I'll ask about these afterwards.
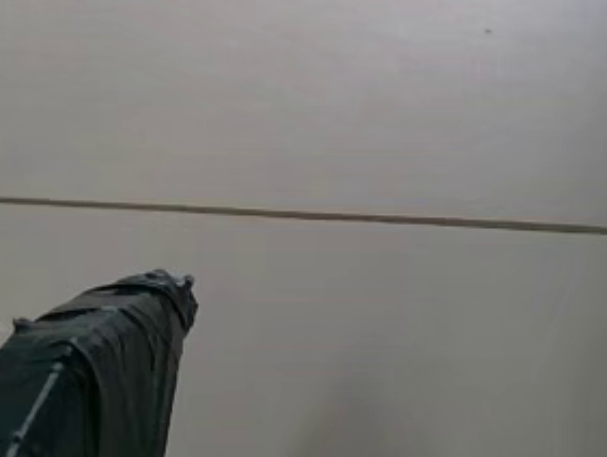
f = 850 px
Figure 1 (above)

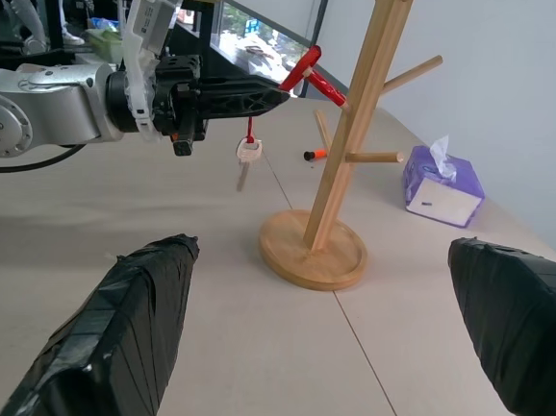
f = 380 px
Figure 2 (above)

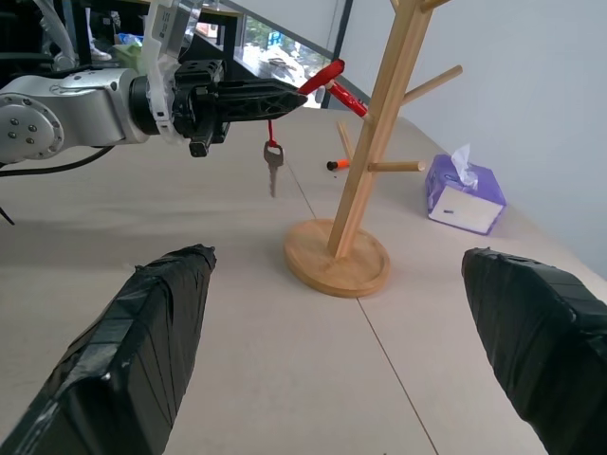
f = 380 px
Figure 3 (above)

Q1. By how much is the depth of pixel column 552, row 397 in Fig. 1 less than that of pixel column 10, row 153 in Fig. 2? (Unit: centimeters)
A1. 16.8 centimetres.

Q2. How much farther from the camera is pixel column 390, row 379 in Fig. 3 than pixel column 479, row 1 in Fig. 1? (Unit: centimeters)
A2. 7.4 centimetres.

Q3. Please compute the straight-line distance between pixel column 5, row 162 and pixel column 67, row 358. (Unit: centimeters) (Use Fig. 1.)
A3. 16.0 centimetres.

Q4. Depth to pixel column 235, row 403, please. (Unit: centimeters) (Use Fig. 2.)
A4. 27.6 centimetres.

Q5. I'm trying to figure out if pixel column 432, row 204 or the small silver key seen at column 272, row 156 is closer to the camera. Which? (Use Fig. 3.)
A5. The small silver key seen at column 272, row 156.

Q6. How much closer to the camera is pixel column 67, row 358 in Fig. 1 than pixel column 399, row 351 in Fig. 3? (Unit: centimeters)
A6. 27.7 centimetres.

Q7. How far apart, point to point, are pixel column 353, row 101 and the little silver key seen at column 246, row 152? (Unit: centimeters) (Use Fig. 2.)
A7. 13.1 centimetres.

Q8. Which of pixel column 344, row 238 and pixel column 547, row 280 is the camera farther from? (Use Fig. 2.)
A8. Pixel column 344, row 238.

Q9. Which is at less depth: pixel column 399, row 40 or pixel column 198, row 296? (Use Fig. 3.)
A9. Pixel column 198, row 296.

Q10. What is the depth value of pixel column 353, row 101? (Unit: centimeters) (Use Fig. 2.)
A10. 33.9 centimetres.

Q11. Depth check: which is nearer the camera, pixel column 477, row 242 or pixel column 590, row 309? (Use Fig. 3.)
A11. Pixel column 590, row 309.

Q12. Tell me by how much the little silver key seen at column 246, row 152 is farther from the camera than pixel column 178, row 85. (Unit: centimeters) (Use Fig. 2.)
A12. 11.9 centimetres.

